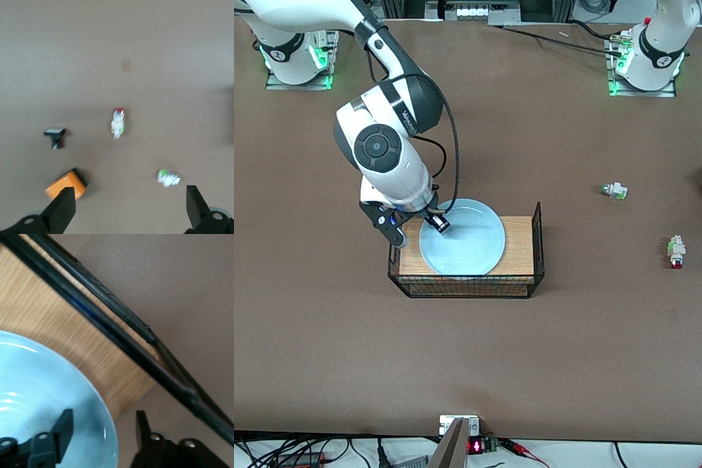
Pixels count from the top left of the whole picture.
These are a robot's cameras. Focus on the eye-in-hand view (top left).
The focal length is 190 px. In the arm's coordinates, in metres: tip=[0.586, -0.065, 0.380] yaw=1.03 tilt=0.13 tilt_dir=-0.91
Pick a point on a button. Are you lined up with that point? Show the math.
Button: pixel (118, 122)
Where the gripper would land: (146, 112)
Gap right in the image ≈ -0.076 m
Gap up in the image ≈ -0.019 m
Image right, in the arm's axes = (cos(yaw), sin(yaw)) = (cos(1.03), sin(1.03)) = (0.515, 0.857)
Image up, in the arm's axes = (-sin(yaw), cos(yaw)) = (-0.857, 0.515)
Move = gap right * image right + gap up * image up = -0.076 * (0.515, 0.857) + (-0.019) * (-0.857, 0.515) = (-0.023, -0.075) m
Target = tip + move = (0.586, -0.065) + (-0.023, -0.075) = (0.563, -0.140) m
Distance to move = sqrt((-0.023)^2 + (-0.075)^2) = 0.078 m
Lined up (within 0.02 m)? 0.078 >= 0.02, so no
